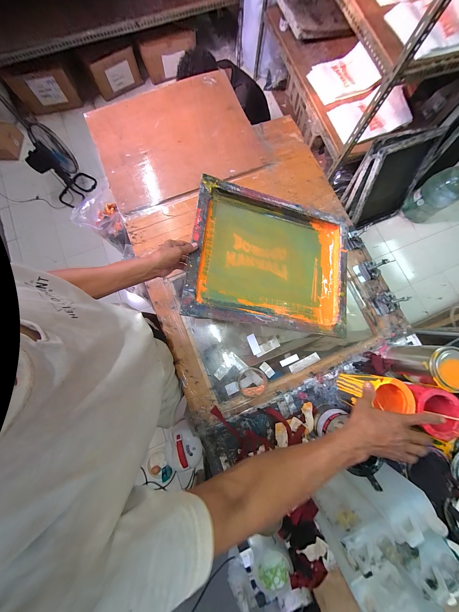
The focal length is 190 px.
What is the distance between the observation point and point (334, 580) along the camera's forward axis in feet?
1.589

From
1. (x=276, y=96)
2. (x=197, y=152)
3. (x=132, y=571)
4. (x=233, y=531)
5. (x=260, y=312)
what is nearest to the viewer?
(x=132, y=571)

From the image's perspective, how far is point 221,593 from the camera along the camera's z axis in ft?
1.917

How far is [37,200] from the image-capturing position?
1.386 metres

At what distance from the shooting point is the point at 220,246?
0.567 meters

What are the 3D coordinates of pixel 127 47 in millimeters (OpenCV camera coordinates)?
(-679, -1728, 1294)

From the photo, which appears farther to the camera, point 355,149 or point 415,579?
point 355,149

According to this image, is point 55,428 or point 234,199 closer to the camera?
point 55,428

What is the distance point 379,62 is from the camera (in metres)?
0.856

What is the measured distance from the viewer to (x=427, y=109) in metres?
1.145

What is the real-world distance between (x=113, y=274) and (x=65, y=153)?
146.4 centimetres

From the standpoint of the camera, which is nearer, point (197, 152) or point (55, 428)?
point (55, 428)

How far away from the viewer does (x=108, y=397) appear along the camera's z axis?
0.803 feet

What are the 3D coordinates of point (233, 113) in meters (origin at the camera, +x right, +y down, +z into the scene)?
(0.017, -0.732, 0.736)

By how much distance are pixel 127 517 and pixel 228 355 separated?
0.416 metres

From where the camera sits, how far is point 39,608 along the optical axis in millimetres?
132

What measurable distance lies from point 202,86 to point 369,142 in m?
1.015

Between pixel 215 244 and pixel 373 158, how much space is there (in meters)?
1.294

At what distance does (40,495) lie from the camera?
0.157m

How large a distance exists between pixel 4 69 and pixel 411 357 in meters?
2.590

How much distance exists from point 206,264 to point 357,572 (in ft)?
2.288

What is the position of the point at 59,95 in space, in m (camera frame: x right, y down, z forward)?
(-1.196, -1.480, 1.359)

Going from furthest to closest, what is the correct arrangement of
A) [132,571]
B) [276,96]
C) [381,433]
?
1. [276,96]
2. [381,433]
3. [132,571]
